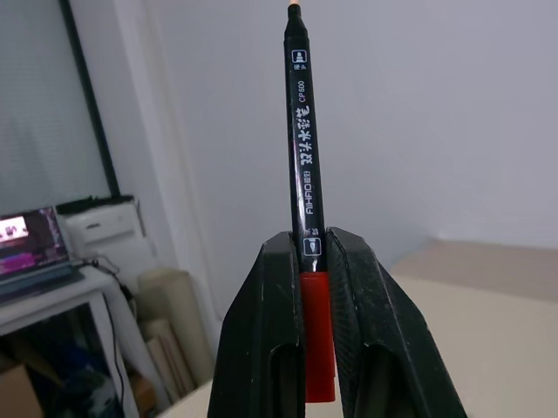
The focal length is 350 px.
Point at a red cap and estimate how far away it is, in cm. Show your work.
Location: (315, 283)
Endpoints: (314, 273), (321, 402)
Apparent size = √((321 - 314)² + (402 - 273)²) = 129 px
Actual size ≈ 3.1 cm
Distance from the camera = focal length · actual size / apparent size = 350 · 3.1 / 129 = 8.4 cm
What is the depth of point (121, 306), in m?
1.025
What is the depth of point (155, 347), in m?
1.167
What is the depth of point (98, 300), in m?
0.931
